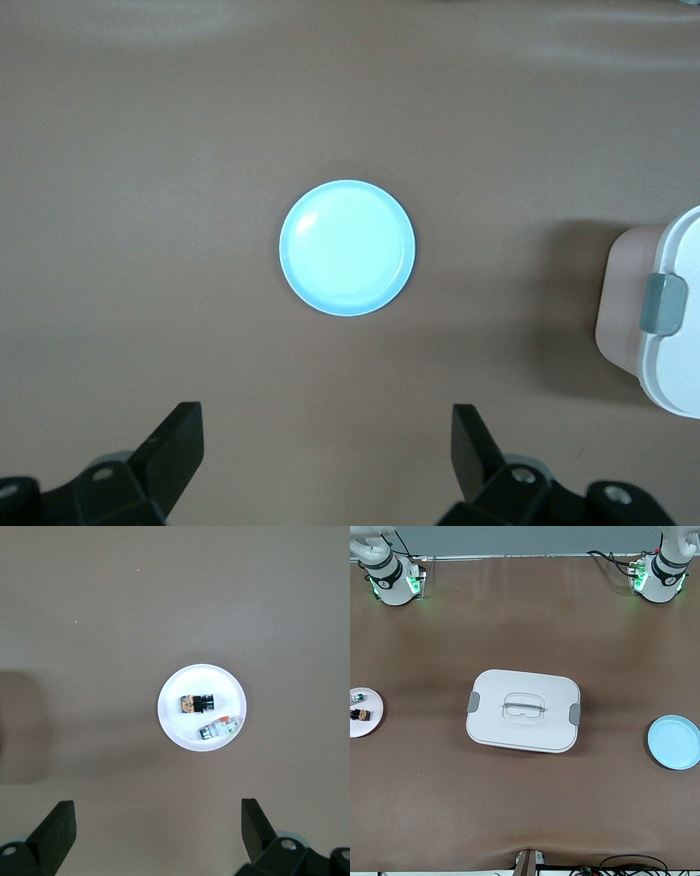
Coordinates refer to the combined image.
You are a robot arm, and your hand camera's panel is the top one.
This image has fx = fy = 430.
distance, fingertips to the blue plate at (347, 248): 43.9 cm.
